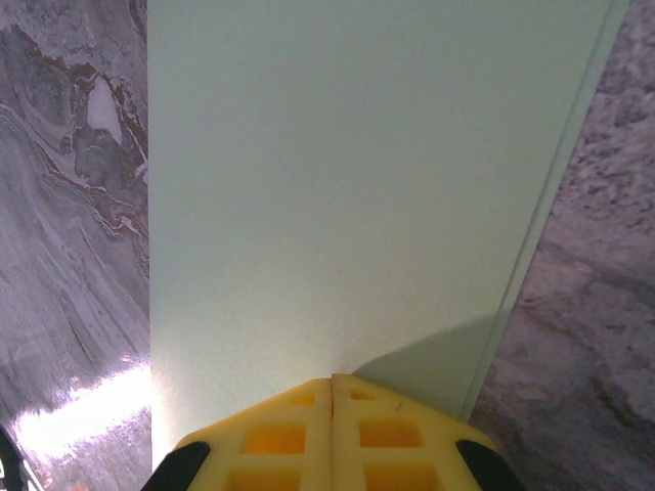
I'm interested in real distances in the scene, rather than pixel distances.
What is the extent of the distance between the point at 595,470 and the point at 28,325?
0.269 m

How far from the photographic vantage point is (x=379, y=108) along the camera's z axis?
2.85 inches

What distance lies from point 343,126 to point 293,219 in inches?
0.94

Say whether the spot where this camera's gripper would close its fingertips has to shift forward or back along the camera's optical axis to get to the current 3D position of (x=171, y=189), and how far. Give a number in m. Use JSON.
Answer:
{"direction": "forward", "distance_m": 0.022}

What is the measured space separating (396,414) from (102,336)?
145mm

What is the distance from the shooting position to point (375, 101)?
7.3 cm

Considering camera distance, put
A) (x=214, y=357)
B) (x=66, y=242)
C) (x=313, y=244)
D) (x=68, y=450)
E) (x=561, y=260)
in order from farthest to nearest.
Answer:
(x=68, y=450)
(x=66, y=242)
(x=214, y=357)
(x=313, y=244)
(x=561, y=260)

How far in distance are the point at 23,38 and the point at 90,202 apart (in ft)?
0.223

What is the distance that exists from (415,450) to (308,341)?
41 millimetres

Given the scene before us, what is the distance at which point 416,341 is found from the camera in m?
0.079

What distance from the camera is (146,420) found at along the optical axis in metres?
0.160

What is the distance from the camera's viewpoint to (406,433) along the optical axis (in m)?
0.071

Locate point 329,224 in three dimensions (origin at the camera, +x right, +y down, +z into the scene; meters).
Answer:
(0.000, -0.005, 0.085)

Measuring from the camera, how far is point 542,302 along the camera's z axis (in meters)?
0.064

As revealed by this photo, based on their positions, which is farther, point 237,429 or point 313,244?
point 313,244

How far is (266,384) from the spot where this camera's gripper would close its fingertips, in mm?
24

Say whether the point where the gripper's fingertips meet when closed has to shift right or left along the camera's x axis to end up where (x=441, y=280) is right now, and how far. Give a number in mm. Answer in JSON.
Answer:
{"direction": "right", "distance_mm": 20}

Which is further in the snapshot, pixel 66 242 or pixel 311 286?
pixel 66 242

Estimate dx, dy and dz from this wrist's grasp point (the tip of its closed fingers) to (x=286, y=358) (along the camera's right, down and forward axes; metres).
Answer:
(-0.012, -0.007, 0.009)

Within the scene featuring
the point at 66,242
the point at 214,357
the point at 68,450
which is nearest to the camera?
the point at 214,357

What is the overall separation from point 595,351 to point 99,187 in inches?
5.93

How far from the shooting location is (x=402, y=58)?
0.223 feet

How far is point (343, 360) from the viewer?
91 mm

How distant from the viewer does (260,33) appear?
8.4cm

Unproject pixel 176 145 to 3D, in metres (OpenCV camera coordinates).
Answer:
(-0.042, -0.027, 0.109)

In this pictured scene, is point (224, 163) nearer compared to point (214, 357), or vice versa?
point (224, 163)

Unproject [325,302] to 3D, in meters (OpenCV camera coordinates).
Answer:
(-0.001, 0.013, 0.090)
